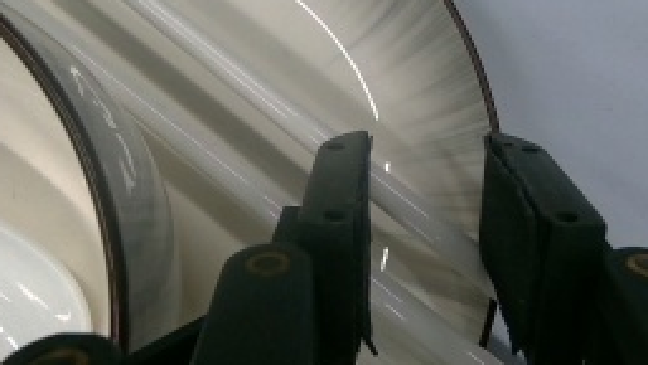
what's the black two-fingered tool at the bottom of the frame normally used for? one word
Gripping
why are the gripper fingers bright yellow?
They aren't yellow, the gripper fingers are black.
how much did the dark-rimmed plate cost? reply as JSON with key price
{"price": "can't tell from the photo"}
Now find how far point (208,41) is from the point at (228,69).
0.9 cm
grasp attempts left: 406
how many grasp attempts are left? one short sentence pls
There are 406 grasp attempts left.
